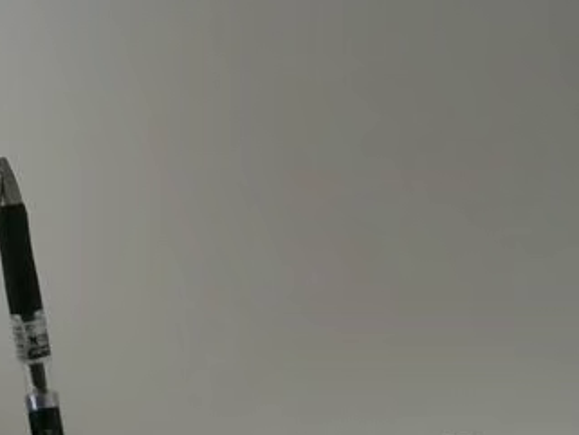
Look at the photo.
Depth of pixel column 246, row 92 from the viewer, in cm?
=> 37.0 centimetres
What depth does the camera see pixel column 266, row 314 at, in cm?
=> 47.3 centimetres
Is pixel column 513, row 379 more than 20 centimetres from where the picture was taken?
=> yep
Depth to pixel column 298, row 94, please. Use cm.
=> 35.8 centimetres
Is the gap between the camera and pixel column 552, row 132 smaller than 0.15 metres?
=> nope
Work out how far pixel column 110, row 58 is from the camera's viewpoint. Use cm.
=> 38.7 centimetres
